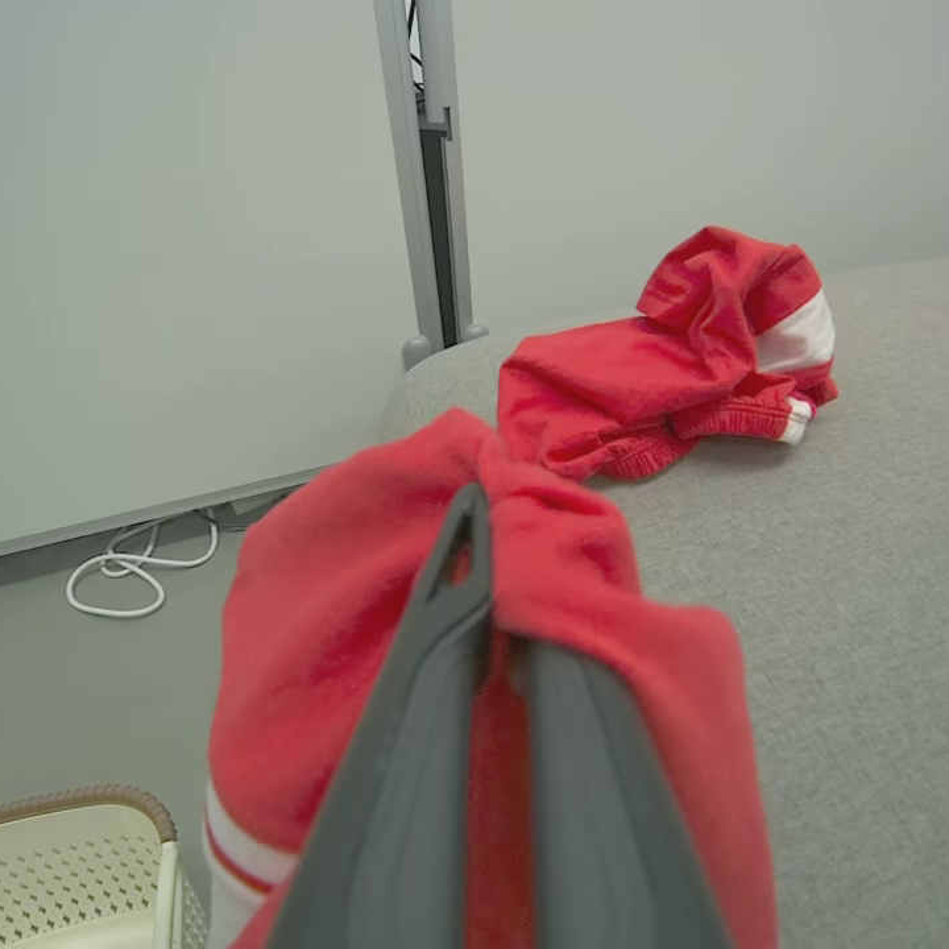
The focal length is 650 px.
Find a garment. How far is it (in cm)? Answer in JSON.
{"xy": [712, 367], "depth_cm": 32.8}
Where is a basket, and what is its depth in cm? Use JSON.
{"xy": [44, 871], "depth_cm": 45.5}
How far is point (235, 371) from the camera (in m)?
0.78
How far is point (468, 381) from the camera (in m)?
0.49
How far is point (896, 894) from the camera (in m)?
0.20
